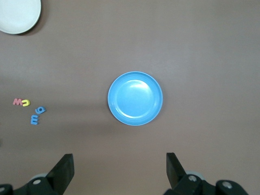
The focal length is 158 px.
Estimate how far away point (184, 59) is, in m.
0.58
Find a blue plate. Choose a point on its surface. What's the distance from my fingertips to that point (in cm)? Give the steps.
Where the fingertips would meet: at (120, 155), depth ~ 16.4 cm
Blue plate: at (135, 98), depth ~ 58.6 cm
Forward = object depth - fingertip depth = 58.6 - 16.4 = 42.2 cm
Right of the fingertips ~ 2.9 cm
Down from the fingertips ~ -5.7 cm
Straight-line distance = sqrt(forward**2 + right**2 + down**2) = sqrt(42.2**2 + 2.9**2 + (-5.7)**2) = 42.7 cm
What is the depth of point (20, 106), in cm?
59.5
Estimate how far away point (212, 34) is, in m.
0.57
